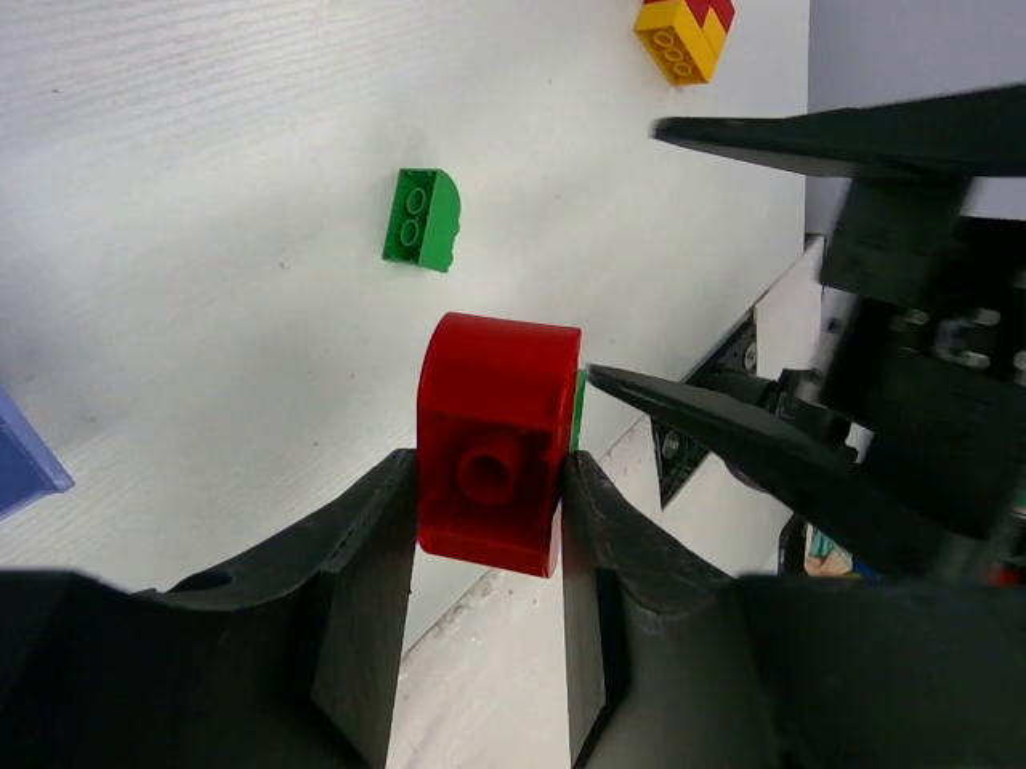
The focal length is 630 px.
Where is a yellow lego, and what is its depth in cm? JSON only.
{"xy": [667, 31], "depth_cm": 41.0}
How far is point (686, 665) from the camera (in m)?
0.050
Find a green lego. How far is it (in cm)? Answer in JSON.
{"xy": [425, 204], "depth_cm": 30.5}
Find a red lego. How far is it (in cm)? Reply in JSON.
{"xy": [497, 377], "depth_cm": 13.1}
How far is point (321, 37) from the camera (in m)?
0.272
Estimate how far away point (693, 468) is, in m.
0.657
